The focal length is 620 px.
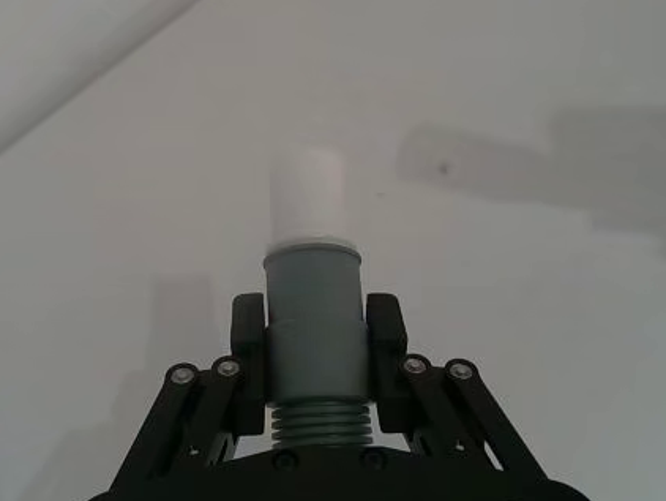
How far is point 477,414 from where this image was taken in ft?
0.436

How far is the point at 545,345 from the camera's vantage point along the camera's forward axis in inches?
8.32

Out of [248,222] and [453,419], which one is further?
[248,222]

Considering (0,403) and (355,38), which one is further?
(355,38)

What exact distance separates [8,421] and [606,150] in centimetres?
24.0

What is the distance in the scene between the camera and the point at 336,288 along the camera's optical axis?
155mm

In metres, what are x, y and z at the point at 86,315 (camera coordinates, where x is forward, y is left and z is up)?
(0.212, 0.087, -0.023)

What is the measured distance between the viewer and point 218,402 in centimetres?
13.5

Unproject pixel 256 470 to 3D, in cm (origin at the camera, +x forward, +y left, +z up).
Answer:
(11.2, 1.4, -4.0)

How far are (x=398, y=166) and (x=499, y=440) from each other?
13.5 centimetres

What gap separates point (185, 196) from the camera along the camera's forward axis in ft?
0.774

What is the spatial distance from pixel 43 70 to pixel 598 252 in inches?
9.58

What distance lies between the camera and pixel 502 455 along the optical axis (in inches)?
4.79

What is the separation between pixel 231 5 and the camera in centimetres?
27.8

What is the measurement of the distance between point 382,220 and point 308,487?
134 mm

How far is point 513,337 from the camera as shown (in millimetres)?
212

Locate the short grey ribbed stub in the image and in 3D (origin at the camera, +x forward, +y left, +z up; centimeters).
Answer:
(311, 290), at (15.4, 0.5, -1.0)

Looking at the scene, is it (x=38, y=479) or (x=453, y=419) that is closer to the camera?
(x=453, y=419)
